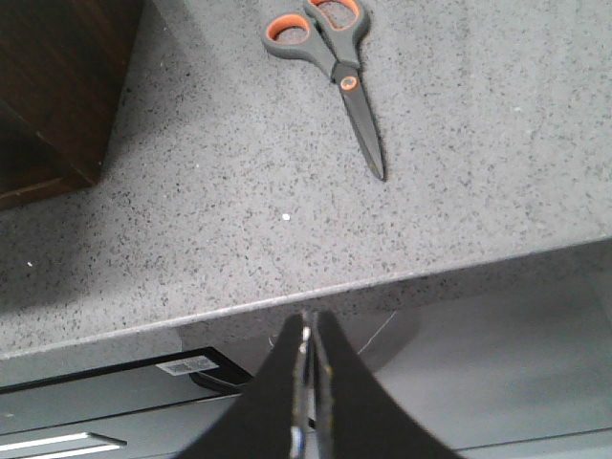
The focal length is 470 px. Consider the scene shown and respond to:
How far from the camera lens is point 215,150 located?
32.4 centimetres

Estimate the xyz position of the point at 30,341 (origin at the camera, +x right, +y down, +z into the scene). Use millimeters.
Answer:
(-164, 72, 277)

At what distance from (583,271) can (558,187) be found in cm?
4.3

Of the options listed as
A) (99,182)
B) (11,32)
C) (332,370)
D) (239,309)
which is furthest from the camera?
(99,182)

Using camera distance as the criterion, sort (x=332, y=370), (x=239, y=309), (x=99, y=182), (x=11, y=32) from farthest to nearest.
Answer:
(x=99, y=182) → (x=11, y=32) → (x=239, y=309) → (x=332, y=370)

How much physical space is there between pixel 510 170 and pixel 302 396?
20.5 cm

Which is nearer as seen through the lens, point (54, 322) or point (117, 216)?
point (54, 322)

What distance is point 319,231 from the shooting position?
26.1 centimetres

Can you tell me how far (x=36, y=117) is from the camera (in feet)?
0.954

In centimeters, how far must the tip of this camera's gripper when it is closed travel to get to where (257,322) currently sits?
14.8

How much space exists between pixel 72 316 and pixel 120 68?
0.705ft

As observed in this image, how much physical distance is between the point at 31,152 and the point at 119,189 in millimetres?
57

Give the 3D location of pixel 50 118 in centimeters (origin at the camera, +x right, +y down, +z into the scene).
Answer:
(-16.5, -6.5, 30.1)

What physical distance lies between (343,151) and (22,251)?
22.9 cm

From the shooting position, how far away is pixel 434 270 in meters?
0.229

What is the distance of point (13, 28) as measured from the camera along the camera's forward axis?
28.2 cm

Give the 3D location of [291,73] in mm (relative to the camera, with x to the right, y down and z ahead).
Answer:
(-14, -108, 347)

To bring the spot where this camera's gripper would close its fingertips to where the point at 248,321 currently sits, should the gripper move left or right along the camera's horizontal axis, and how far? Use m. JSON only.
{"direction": "left", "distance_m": 0.035}

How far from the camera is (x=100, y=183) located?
0.339 metres

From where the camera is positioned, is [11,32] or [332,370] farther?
[11,32]

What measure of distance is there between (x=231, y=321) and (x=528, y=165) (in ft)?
0.585

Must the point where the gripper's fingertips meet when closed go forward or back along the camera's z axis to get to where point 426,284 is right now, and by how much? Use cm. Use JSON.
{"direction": "forward", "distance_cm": 12.1}

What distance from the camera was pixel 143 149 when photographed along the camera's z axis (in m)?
0.346

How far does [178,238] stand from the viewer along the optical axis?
289 mm

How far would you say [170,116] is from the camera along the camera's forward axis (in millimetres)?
360

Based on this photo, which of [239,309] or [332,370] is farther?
[239,309]

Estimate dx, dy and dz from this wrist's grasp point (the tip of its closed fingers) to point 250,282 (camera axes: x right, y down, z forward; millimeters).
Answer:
(-33, 3, 139)
